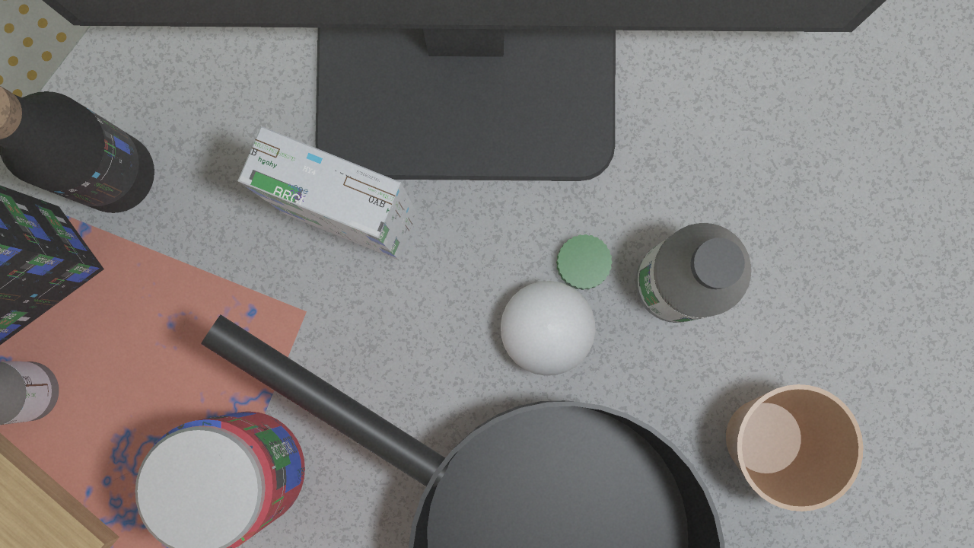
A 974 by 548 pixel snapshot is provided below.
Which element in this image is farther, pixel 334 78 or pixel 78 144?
pixel 334 78

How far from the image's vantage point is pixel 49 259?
2.588 feet

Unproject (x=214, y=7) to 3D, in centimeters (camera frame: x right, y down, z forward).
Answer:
(-16.6, -16.3, 74.2)

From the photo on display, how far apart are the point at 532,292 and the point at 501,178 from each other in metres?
0.099

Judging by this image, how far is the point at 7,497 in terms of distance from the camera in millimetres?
848

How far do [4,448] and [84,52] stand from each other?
296mm

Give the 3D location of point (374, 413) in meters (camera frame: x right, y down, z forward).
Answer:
(-0.072, 0.088, 0.770)

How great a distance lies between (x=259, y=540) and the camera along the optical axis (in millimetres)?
879

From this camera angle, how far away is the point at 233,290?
35.12 inches

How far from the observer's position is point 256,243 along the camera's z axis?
0.895 m

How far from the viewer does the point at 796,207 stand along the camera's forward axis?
89.4cm

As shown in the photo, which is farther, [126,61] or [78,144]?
[126,61]

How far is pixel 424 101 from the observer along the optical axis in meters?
0.891

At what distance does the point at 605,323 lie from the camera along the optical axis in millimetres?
889

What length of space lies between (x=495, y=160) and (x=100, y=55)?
1.002ft

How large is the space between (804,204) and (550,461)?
266 mm
